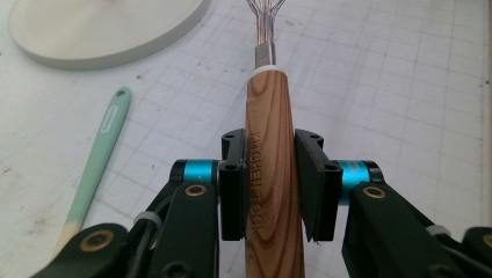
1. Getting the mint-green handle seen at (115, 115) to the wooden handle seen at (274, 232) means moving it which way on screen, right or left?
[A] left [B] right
B
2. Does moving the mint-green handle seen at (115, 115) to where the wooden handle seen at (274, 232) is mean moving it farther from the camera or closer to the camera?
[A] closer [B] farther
A
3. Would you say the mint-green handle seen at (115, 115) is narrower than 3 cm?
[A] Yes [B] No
A
